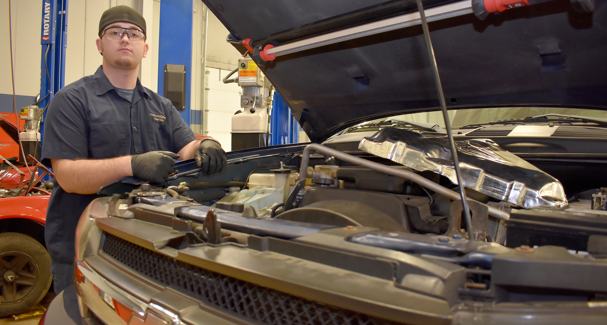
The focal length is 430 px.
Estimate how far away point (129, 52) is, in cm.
152.0
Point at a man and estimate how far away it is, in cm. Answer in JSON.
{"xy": [112, 134], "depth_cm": 149.5}
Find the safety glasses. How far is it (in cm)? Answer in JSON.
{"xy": [123, 31], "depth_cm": 151.0}
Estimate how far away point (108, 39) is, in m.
1.512
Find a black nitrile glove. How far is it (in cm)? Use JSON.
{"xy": [153, 166], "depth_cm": 127.2}
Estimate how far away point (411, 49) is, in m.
1.213
